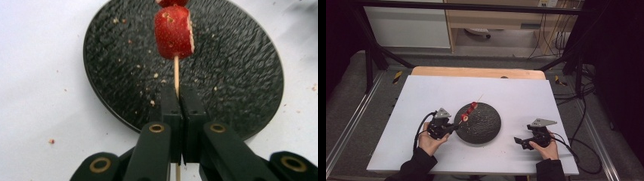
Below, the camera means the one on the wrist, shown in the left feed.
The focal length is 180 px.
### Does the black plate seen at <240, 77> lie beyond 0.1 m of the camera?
Yep.

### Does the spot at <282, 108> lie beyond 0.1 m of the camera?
Yep.

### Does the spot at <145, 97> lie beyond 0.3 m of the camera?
Nope.

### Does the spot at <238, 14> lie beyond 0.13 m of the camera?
Yep.

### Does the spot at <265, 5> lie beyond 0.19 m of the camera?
Yep.

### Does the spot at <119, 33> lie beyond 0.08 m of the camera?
Yep.

